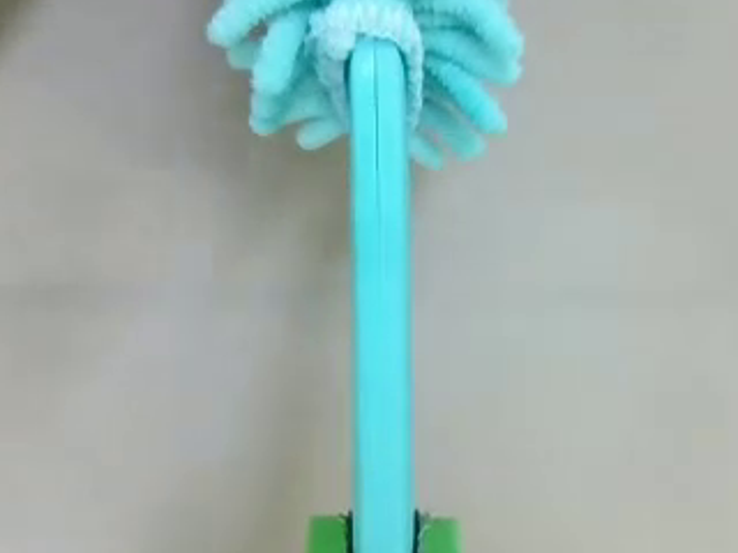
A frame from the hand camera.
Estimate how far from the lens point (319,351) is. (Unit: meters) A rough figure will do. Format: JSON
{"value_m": 0.29}

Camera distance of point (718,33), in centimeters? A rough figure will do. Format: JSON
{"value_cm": 31}

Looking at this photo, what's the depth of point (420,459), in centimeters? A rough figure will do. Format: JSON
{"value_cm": 29}

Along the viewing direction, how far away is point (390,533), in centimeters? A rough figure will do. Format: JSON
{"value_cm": 13}

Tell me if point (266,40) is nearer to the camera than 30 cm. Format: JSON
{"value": true}

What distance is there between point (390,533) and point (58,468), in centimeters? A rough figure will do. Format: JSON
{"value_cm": 19}

